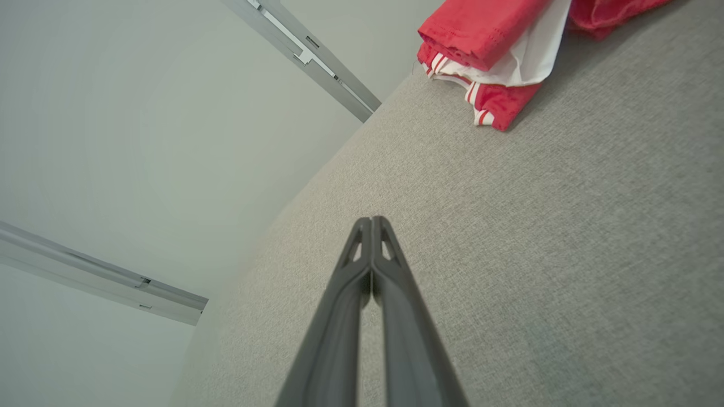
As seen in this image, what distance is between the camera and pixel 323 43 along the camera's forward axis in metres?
0.660

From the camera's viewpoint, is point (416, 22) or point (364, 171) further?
point (416, 22)

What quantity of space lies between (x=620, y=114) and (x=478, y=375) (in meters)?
0.169

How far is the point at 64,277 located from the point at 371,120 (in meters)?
1.204

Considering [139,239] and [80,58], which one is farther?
[139,239]

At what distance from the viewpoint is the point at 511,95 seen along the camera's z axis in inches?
8.03

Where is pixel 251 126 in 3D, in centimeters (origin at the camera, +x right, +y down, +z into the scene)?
(-29.7, -20.4, 75.6)

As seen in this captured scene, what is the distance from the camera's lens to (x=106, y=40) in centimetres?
59.9

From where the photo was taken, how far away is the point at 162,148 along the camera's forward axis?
2.507 ft

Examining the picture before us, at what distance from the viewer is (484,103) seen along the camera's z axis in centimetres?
22.4

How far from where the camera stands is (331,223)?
34.0 cm

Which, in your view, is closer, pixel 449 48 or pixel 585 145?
pixel 585 145

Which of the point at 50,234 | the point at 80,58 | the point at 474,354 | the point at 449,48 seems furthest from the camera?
the point at 50,234

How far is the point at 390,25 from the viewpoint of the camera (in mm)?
649

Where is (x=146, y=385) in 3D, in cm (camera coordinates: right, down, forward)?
(-68.8, 59.0, 86.2)

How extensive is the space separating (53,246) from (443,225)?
1.334m

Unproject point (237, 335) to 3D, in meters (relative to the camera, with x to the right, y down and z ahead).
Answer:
(-0.173, 0.188, 0.389)

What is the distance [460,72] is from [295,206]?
341 mm

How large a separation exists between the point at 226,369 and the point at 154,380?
0.761m

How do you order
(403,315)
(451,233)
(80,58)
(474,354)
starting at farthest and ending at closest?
(80,58), (451,233), (474,354), (403,315)

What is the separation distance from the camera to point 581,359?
0.410 ft

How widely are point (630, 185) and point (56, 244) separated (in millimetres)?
1423

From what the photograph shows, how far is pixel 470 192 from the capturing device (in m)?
0.206
